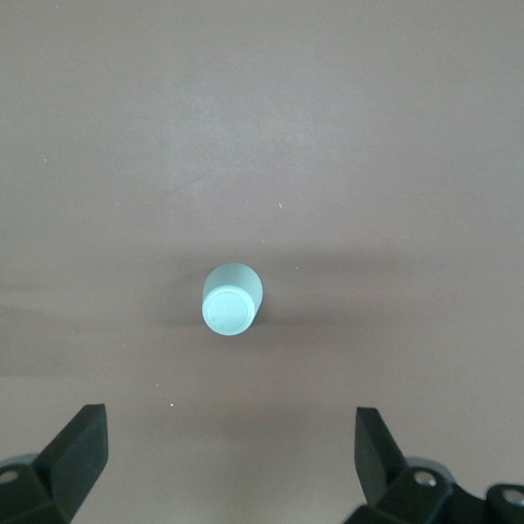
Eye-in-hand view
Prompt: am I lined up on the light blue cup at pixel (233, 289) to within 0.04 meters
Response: yes

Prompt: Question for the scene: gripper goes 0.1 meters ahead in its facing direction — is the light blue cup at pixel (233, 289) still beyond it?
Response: yes

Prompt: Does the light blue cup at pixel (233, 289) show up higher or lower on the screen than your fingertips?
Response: higher

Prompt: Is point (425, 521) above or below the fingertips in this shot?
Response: below

